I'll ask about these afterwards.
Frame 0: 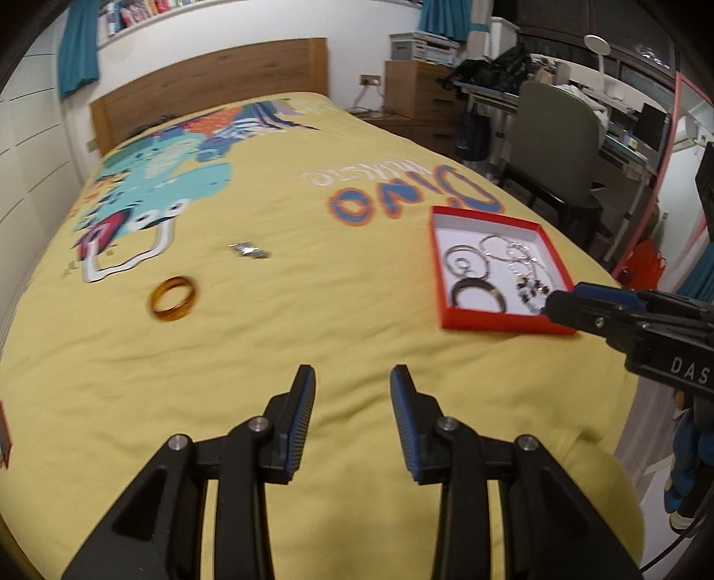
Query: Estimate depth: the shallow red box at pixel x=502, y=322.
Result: It's about 27.3 centimeters away.
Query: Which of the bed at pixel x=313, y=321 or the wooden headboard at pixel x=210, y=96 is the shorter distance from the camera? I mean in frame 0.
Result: That's the bed.
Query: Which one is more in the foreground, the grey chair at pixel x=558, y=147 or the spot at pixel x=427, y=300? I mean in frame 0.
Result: The spot at pixel x=427, y=300 is the nearer one.
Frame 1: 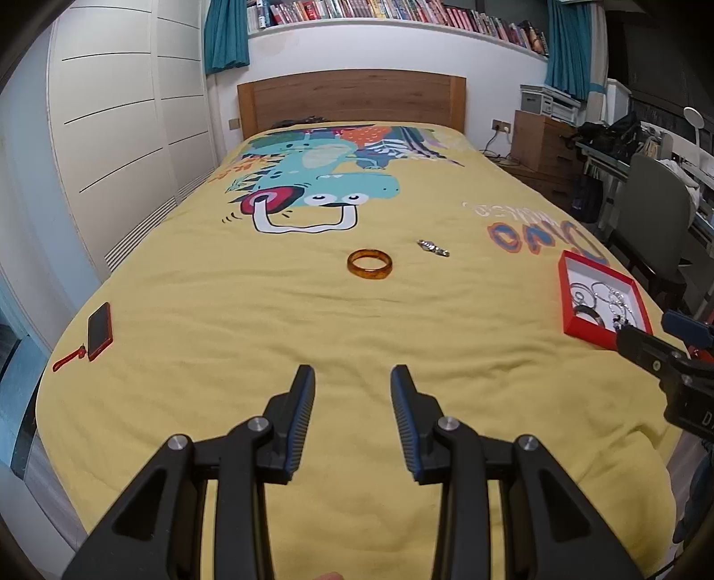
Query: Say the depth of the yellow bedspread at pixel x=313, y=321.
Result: Roughly 37.0 centimeters from the viewpoint.
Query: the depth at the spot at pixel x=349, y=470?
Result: Looks like 22.7 centimeters.
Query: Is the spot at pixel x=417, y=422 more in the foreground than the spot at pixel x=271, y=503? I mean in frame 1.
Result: yes
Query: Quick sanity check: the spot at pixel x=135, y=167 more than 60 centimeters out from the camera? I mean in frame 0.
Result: yes
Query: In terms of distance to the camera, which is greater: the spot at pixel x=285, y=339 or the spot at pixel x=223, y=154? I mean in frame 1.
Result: The more distant is the spot at pixel x=223, y=154.
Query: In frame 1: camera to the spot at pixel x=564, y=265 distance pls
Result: That's 39.7 centimeters.
